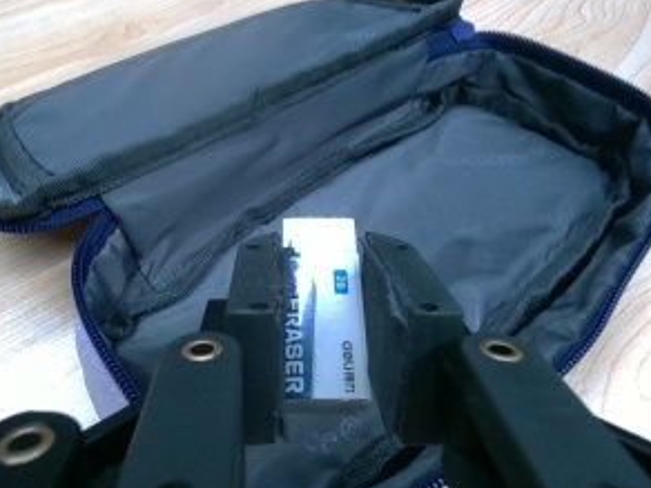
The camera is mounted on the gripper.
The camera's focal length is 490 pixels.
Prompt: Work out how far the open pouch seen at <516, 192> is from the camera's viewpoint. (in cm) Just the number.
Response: 21

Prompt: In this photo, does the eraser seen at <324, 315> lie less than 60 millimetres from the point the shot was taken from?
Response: No

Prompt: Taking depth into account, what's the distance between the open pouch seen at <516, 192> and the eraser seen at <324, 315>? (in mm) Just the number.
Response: 133

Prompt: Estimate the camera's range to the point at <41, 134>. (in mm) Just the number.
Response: 169

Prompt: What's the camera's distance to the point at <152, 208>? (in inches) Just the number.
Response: 6

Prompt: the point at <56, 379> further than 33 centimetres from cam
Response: No

